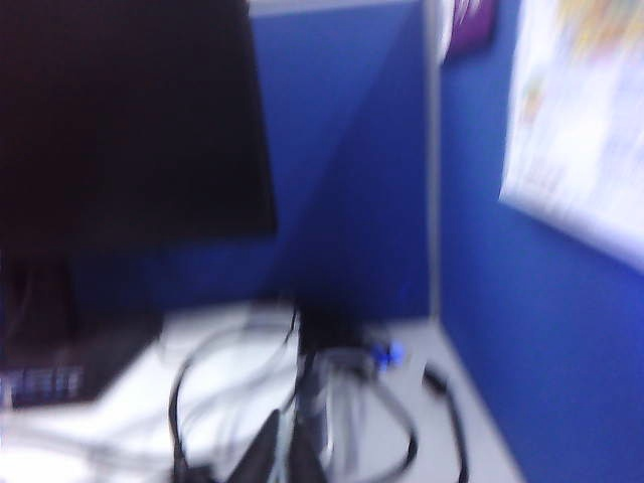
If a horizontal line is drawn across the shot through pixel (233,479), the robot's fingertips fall above it.
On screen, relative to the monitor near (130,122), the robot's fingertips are lower.
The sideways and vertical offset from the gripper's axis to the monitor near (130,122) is 19 centimeters to the left and 6 centimeters down.
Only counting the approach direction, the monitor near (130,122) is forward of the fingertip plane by 38 centimeters.
